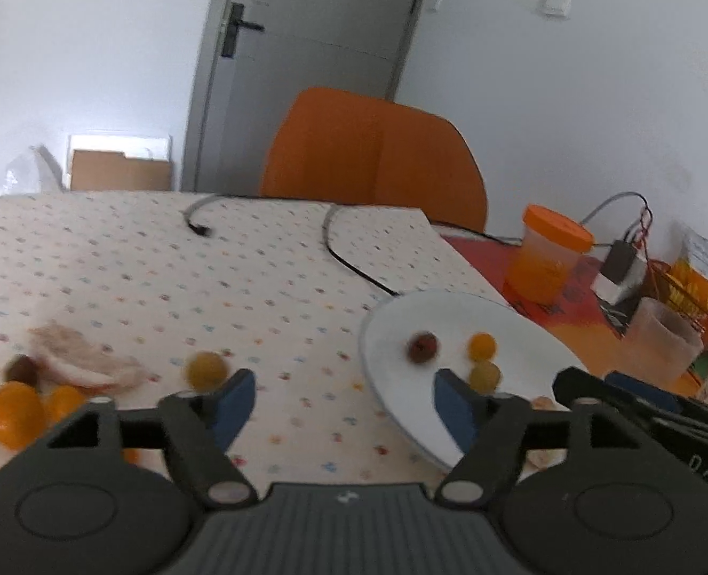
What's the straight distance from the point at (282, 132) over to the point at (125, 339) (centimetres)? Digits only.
49.9

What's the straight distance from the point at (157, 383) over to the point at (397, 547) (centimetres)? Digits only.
22.4

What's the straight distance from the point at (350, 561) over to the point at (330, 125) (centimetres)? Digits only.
73.3

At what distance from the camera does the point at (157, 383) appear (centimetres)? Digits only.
22.7

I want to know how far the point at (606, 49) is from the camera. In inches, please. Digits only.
28.2

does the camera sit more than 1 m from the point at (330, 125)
no

